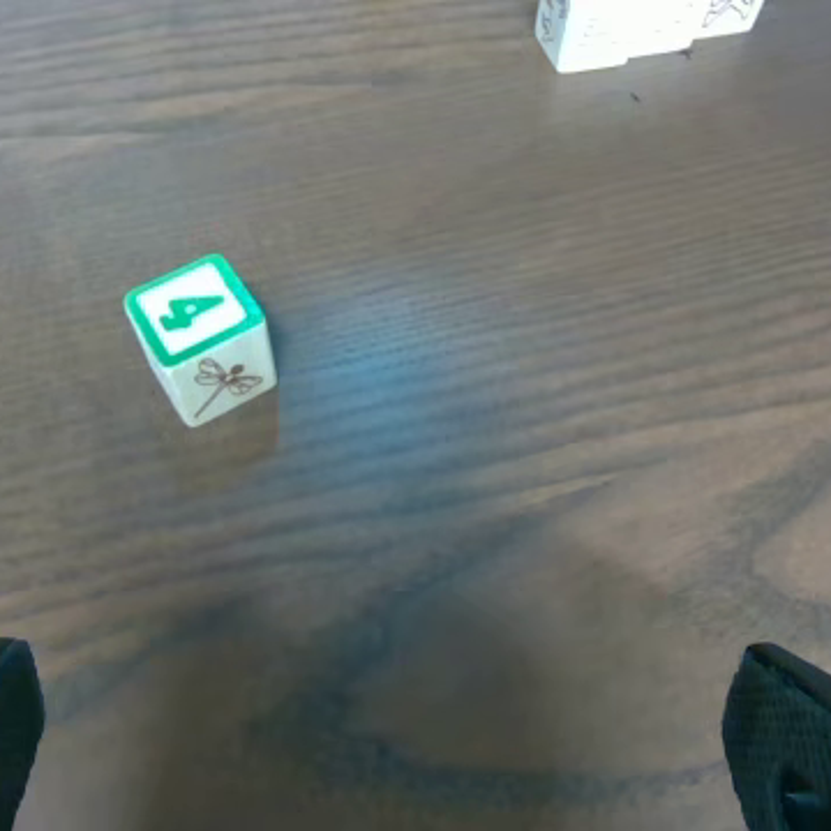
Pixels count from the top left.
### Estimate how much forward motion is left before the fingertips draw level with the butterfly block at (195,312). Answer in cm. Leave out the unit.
12

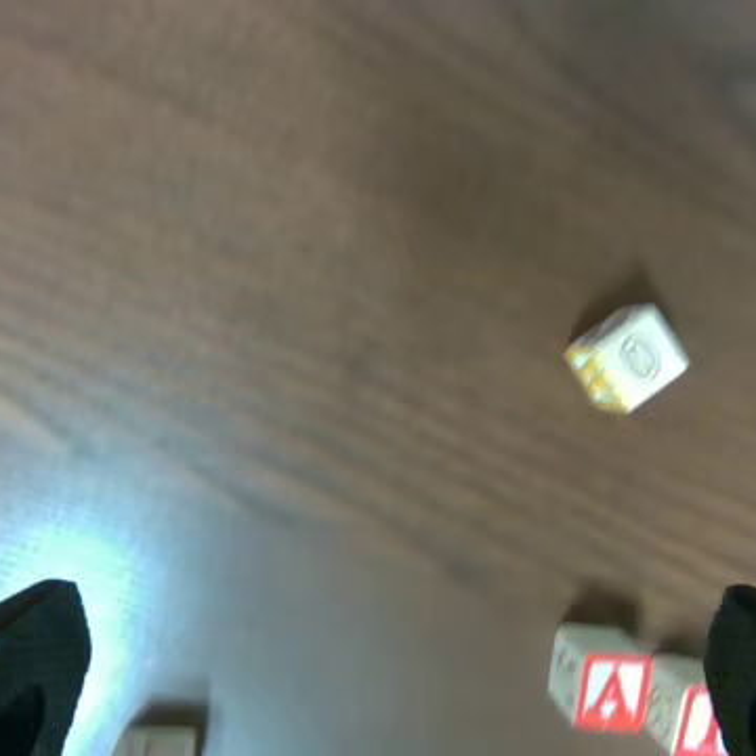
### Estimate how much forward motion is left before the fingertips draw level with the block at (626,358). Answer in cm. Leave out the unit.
17

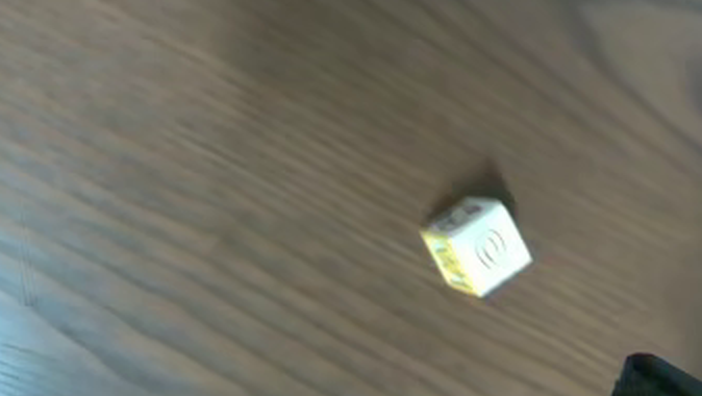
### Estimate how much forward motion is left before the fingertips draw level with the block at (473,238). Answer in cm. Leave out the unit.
17

